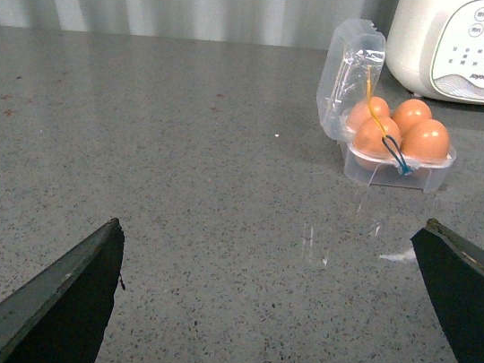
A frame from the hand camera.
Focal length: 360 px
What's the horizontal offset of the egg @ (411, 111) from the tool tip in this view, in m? 0.168 m to the right.
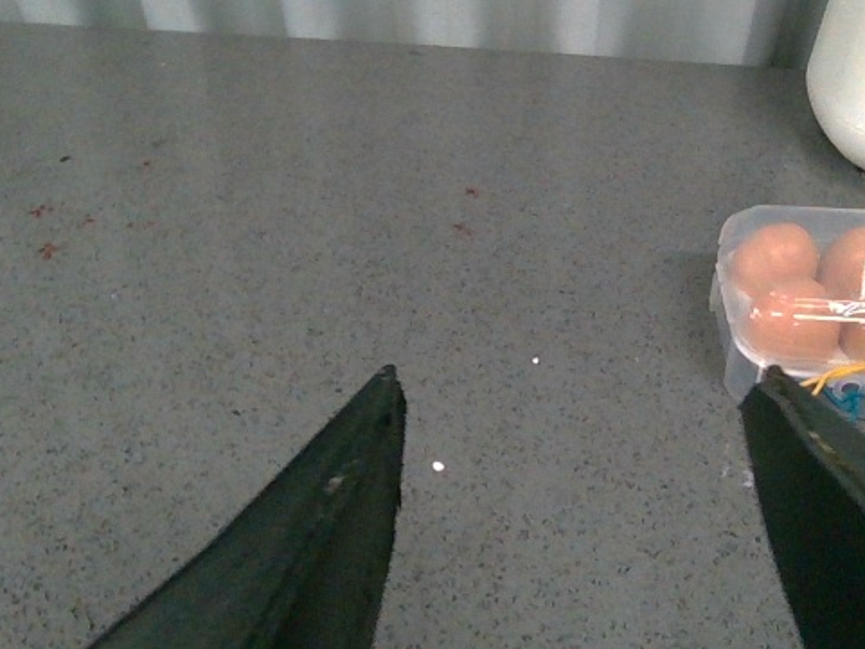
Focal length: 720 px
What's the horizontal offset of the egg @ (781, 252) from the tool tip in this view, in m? 0.128 m to the right.
